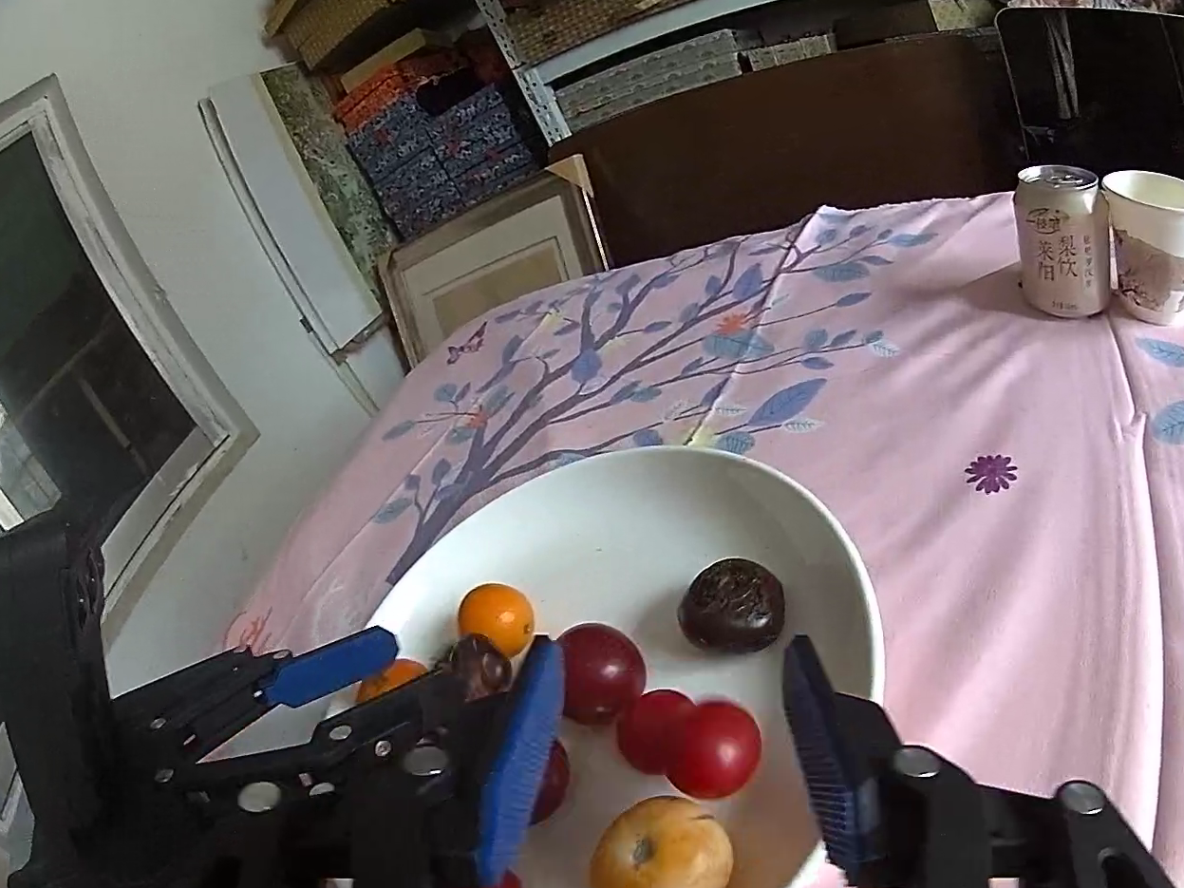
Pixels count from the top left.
(1) To decrease the gap between the large dimpled orange mandarin at pixel <493, 612> and the dark fruit at pixel <736, 603> by moving only the large dimpled orange mandarin at pixel <493, 612>, do I sweep it left or right in the image?
Solution: right
(2) Does the red tomato at pixel <715, 758> fail to be nearer the lens than the large dimpled orange mandarin at pixel <493, 612>?
Solution: no
(3) If the large dimpled orange mandarin at pixel <493, 612> is to end up where the dark fruit at pixel <736, 603> is now, must it go right or left in the camera view?
Solution: right
